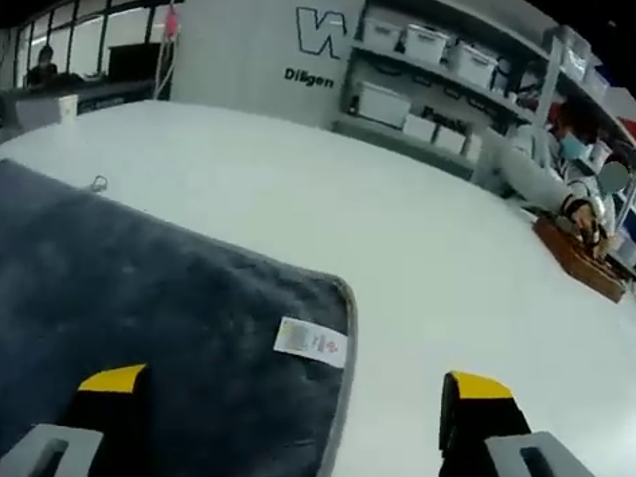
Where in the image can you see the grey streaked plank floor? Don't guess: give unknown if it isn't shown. unknown
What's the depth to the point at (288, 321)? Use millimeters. 206 mm
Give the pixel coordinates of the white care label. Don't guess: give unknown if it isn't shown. (311, 340)
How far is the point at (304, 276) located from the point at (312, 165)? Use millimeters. 343 mm
